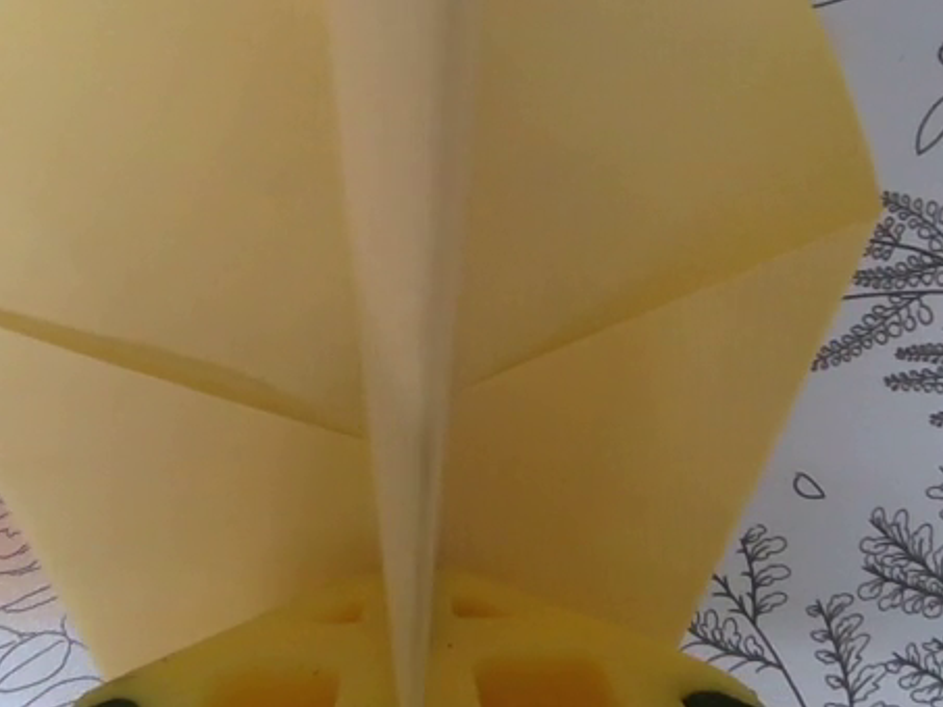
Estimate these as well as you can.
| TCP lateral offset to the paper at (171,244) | left 1 in |
